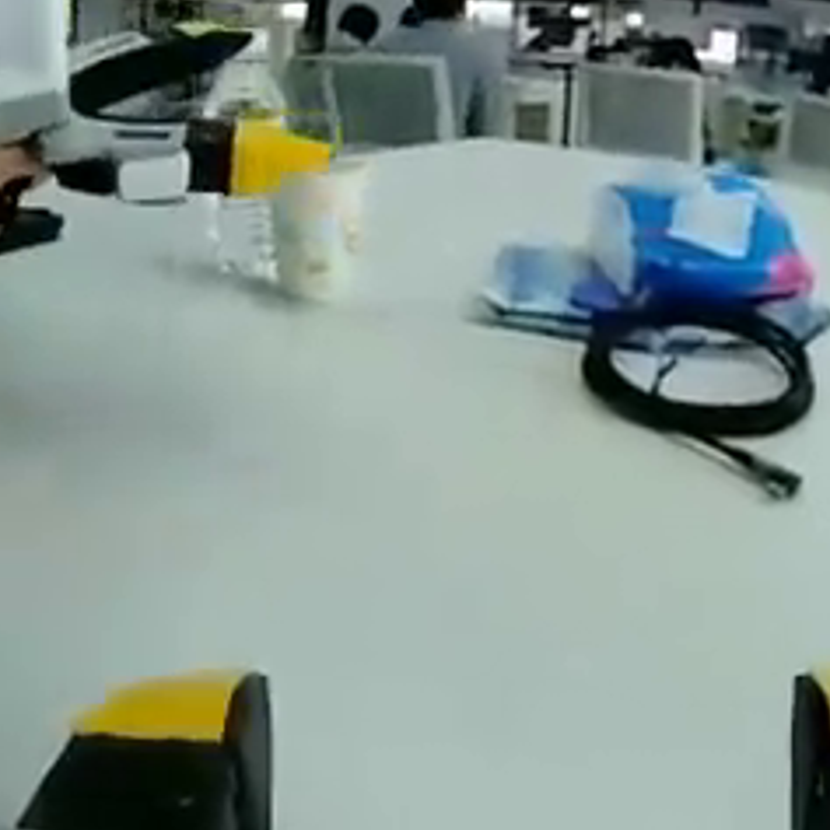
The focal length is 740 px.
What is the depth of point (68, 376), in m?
0.357
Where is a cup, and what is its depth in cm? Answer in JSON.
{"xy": [313, 208], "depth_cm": 44.5}
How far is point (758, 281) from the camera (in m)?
0.454
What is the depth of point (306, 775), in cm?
16.1
